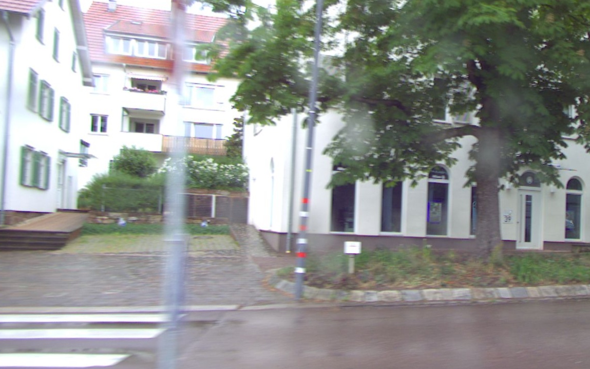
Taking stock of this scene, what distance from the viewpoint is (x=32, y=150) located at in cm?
2072

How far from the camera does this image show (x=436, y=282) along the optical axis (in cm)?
861

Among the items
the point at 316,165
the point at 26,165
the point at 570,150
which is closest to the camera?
the point at 316,165

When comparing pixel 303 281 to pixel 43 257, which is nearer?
pixel 303 281

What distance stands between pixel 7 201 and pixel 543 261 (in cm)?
1720

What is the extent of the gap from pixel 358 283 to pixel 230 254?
19.4 feet

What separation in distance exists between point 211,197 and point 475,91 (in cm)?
1443

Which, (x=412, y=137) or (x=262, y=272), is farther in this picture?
(x=412, y=137)

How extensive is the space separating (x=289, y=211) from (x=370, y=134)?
503 centimetres

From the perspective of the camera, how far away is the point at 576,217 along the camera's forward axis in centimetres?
1841

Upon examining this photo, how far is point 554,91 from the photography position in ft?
41.3

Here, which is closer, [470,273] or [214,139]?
[470,273]

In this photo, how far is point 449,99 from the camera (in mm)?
10729

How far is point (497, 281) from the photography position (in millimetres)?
8723

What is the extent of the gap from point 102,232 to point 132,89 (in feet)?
58.0

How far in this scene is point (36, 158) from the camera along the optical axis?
21.4 m

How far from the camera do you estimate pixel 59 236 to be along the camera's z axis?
684 inches

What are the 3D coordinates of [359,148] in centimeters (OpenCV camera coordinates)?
(140, -74, 1076)

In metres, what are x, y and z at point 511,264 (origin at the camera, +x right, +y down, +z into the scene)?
(4.24, 1.51, 9.36)

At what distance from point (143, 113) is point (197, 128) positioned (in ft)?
19.4

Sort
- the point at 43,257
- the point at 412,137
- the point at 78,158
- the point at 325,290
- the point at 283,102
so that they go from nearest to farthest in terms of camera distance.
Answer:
the point at 325,290 < the point at 283,102 < the point at 412,137 < the point at 43,257 < the point at 78,158

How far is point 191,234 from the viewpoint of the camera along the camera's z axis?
61.6 feet

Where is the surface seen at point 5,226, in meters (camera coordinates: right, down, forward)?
(-8.99, 1.31, 17.38)
